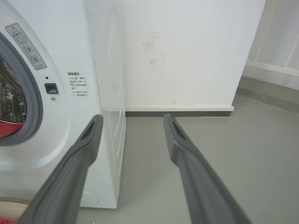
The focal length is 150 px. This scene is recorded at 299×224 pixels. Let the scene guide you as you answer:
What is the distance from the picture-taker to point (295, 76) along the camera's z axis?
1313mm

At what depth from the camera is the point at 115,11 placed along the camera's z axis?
1.553ft

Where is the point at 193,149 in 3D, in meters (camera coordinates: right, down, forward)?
(0.023, 0.020, 0.087)

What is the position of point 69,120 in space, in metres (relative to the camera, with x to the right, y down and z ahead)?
(-0.170, 0.019, 0.311)

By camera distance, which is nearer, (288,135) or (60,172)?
(60,172)

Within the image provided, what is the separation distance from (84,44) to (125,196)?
1.892ft

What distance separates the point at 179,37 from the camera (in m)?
0.815

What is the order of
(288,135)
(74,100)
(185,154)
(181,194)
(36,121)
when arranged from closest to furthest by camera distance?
(185,154) → (74,100) → (36,121) → (181,194) → (288,135)

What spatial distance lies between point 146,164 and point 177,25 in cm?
70.3

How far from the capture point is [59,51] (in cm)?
23.4

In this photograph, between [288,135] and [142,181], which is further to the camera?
[288,135]

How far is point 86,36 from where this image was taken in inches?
8.91

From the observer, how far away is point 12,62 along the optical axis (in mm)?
251

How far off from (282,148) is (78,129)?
1.015m

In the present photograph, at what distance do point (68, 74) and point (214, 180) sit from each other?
0.270 meters

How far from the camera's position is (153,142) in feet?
2.829

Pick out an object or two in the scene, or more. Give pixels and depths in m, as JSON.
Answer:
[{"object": "dark baseboard", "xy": [178, 114], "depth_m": 1.050}]

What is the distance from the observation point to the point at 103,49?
1.046ft
